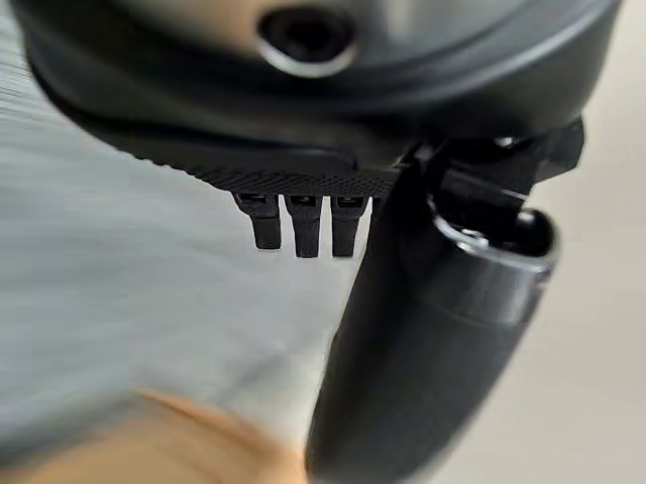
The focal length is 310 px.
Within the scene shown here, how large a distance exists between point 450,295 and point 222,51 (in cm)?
6.3

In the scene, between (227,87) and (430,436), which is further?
(430,436)

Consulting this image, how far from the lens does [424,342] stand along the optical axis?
0.074 m

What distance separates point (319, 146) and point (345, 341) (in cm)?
5.7

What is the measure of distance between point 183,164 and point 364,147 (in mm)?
46

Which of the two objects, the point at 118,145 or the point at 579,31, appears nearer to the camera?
the point at 579,31

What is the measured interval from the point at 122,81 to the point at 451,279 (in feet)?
0.238

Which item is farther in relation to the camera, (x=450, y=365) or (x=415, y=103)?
(x=450, y=365)

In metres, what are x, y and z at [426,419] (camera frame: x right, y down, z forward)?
(0.024, 0.045, 0.083)

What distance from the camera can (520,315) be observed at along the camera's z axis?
0.068 m

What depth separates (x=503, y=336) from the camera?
0.229 ft

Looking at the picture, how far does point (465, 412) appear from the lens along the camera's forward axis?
8.3 centimetres

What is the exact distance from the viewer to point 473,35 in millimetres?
49

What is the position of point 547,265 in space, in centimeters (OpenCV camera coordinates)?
(4.5, 0.3, 6.6)

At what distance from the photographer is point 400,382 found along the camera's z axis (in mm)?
80

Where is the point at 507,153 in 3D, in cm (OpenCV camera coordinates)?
(3.4, -2.0, 6.1)

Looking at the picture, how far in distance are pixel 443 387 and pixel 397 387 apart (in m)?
0.012

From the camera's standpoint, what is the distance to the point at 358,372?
8.4cm

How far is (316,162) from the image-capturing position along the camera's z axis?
0.232 feet

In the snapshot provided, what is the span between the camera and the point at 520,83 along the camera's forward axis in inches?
2.01

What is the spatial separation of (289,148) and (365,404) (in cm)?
6.9
